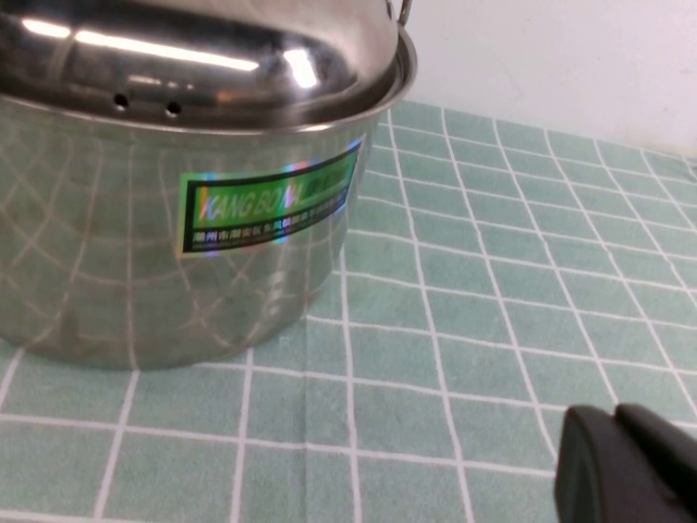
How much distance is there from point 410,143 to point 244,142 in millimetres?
308

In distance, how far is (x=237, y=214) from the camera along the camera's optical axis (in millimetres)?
245

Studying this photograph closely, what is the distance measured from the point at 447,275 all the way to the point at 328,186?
145mm

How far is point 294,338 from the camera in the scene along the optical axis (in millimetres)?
326

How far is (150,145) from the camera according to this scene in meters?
0.209

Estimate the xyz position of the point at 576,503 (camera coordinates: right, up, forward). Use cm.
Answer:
(3.7, -3.6, 10.6)

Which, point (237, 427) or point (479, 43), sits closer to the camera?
point (237, 427)

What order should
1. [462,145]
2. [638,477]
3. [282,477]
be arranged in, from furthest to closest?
[462,145]
[282,477]
[638,477]

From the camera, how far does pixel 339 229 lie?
1.041 feet

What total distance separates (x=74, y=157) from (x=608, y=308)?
1.062 feet

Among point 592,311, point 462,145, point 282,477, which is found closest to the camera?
point 282,477

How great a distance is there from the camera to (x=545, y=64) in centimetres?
56.9

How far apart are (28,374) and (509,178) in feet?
1.191

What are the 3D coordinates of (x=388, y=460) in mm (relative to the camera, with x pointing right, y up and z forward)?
(18, -80, 286)

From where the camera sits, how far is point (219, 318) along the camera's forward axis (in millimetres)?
283

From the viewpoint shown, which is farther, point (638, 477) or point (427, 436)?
point (427, 436)

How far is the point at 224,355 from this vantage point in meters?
0.304

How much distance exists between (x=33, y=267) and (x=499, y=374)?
224 mm

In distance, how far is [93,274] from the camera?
0.807 feet

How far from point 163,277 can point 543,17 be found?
426 mm

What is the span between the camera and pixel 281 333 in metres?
0.325

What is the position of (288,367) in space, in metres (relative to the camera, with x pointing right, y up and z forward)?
(-0.028, -0.043, 0.310)

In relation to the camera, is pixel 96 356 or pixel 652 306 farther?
pixel 652 306
